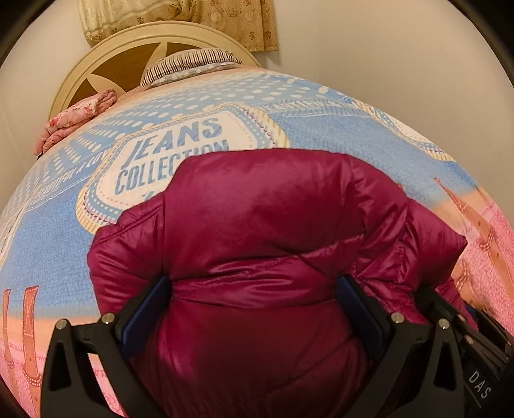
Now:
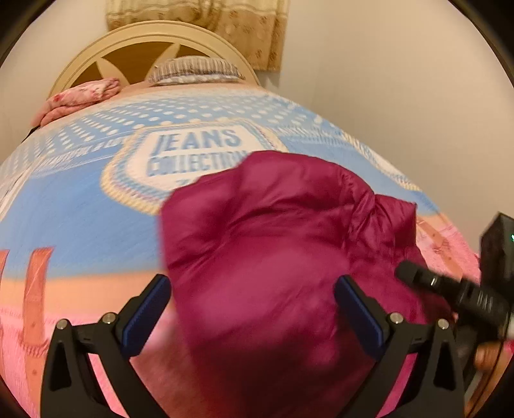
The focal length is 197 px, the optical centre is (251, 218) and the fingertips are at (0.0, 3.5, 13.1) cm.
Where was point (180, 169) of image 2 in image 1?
[147, 179]
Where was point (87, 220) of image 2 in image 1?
[60, 255]
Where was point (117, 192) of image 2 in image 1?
[87, 218]
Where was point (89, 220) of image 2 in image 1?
[61, 255]
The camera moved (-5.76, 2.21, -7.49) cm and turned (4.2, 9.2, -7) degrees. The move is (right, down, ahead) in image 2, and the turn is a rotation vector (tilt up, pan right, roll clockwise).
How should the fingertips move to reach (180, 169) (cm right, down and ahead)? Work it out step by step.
Match in image 1: (147, 179)
Lens distortion: too large to triangulate
Depth by eye ≈ 28.8 cm
Right of the camera ≈ -11.2 cm
Down from the camera ≈ -7.7 cm
Offset = (right, down, depth) - fingertips = (-11.2, -7.7, 28.8) - (0.0, 3.5, 13.1) = (-11.2, -11.2, 15.7) cm
If I closed now, would that point be between the fingertips? no
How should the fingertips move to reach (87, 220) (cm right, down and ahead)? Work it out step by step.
Match in image 1: (60, 255)
Lens distortion: too large to triangulate
Depth by eye ≈ 18.2 cm
Right of the camera ≈ -20.4 cm
Down from the camera ≈ 0.2 cm
Offset = (right, down, depth) - fingertips = (-20.4, 0.2, 18.2) - (0.0, 3.5, 13.1) = (-20.4, -3.3, 5.1) cm
If I closed now, would that point be between the fingertips? no
